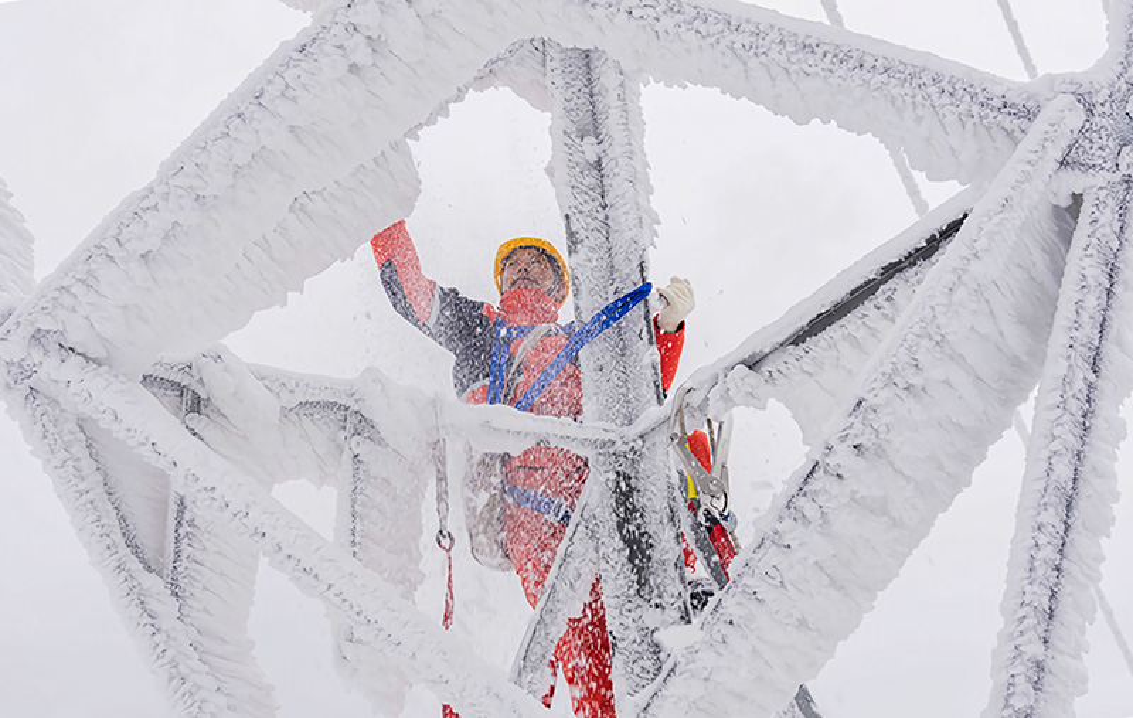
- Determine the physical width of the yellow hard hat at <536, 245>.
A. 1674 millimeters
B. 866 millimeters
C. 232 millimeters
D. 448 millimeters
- C
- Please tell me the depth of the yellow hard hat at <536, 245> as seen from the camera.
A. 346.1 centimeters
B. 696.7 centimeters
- A
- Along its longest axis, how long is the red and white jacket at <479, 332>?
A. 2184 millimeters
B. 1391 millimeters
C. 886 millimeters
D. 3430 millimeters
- C
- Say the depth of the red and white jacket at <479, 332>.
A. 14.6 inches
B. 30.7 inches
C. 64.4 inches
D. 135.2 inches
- D
